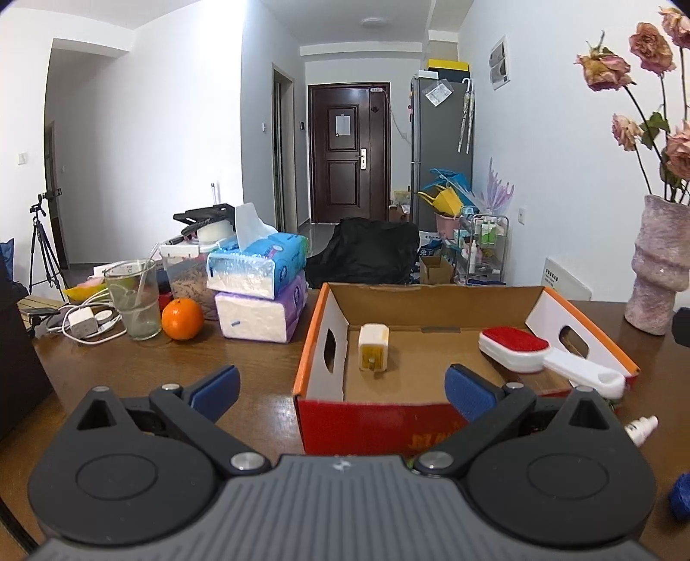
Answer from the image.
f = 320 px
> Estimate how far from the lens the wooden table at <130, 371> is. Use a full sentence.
Relative to the camera, the wooden table at <130, 371> sits at a depth of 35 centimeters.
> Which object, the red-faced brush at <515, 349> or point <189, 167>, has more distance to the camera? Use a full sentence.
For the red-faced brush at <515, 349> versus point <189, 167>, the deeper object is point <189, 167>.
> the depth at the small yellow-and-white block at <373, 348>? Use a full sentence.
In this image, the depth of the small yellow-and-white block at <373, 348> is roughly 35 centimeters.
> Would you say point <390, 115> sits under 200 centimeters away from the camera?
No
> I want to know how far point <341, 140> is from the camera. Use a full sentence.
In this image, the depth of point <341, 140> is roughly 431 centimeters.
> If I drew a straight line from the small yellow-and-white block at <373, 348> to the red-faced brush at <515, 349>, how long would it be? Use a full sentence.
Going straight from the small yellow-and-white block at <373, 348> to the red-faced brush at <515, 349> covers 15 centimeters.
